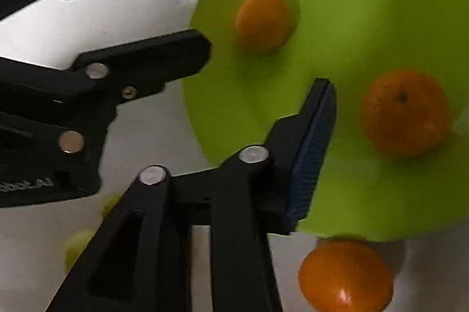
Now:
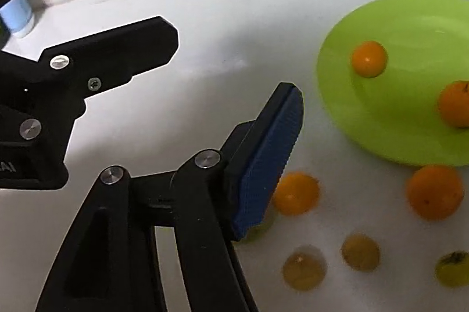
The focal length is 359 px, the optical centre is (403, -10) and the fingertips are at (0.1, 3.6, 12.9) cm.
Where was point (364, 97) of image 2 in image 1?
[257, 85]
